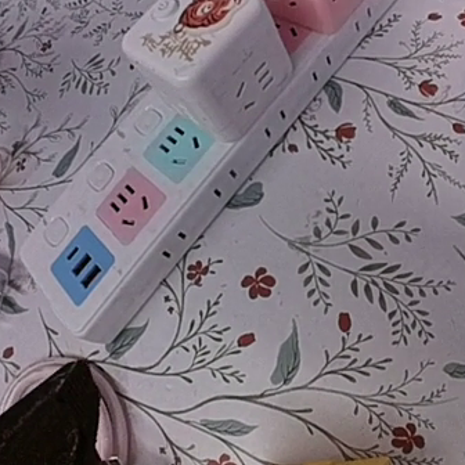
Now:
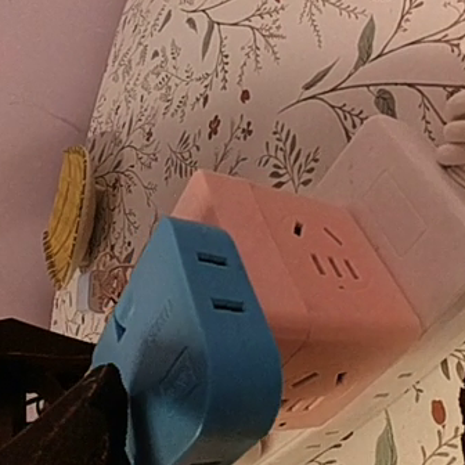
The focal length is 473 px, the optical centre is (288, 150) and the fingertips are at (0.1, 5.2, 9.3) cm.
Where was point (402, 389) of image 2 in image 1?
[311, 303]
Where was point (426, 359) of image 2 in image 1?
[339, 280]
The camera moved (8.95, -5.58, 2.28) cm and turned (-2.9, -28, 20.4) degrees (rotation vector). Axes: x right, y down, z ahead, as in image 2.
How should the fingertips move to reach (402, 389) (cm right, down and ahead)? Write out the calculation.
Same point in image 1: (311, 303)
Lens distortion: significant, but it mostly cancels in the depth
Corrected for the turn = (311, 303) rotated by (2.9, 28, -20.4) degrees = (624, 237)
Disparity in x = 624 - 402 = 222 px
Pixels from centre = 624 - 288 = 336 px
Depth = (focal length · move right - pixels from centre · move ahead) / disparity = (473 · 8.95 - 336 · 2.28) / 222 = (4233.35 - 766.08) / 222 = 3467.27 / 222 = 15.6 cm
Right of the camera ≈ 4.2 cm
Down from the camera ≈ 8.8 cm
Offset = (right, down, depth) - fingertips = (4.2, 8.8, 15.6) - (0.1, 5.2, 9.3) = (4.1, 3.6, 6.3) cm
Between the fingers? no
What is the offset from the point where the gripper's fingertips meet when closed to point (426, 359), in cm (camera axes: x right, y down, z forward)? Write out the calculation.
Same point in image 1: (339, 280)
Lens distortion: significant, but it mostly cancels in the depth
Corrected for the turn = (339, 280) rotated by (2.9, 28, -20.4) degrees = (653, 202)
Disparity in x = 653 - 426 = 227 px
Pixels from centre = 653 - 288 = 365 px
Depth = (focal length · move right - pixels from centre · move ahead) / disparity = (473 · 8.95 - 365 · 2.28) / 227 = (4233.35 - 832.2) / 227 = 3401.15 / 227 = 15.0 cm
Right of the camera ≈ 4.8 cm
Down from the camera ≈ 7.3 cm
Offset = (right, down, depth) - fingertips = (4.8, 7.3, 15.0) - (0.1, 5.2, 9.3) = (4.7, 2.1, 5.7) cm
Between the fingers? no
